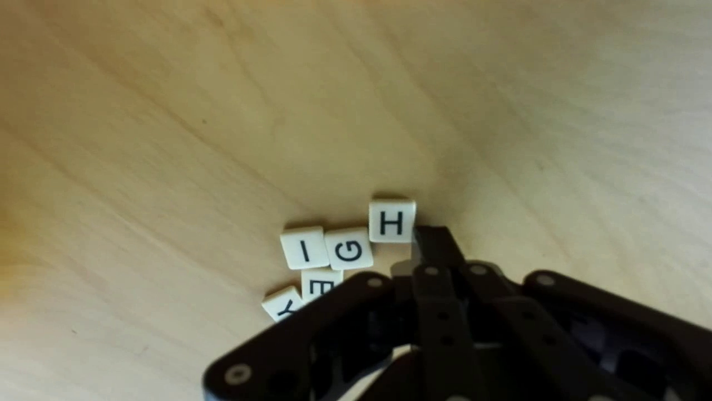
### Which of these two is further from the camera: the spot at pixel (2, 384), the spot at pixel (630, 214)? Return JSON.
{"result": "spot at pixel (2, 384)"}

### i need the depth for the spot at pixel (489, 205)
Measure in cm. Return JSON.
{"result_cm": 16.7}

### Depth reading at the spot at pixel (436, 108), in cm? Return JSON.
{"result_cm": 15.0}

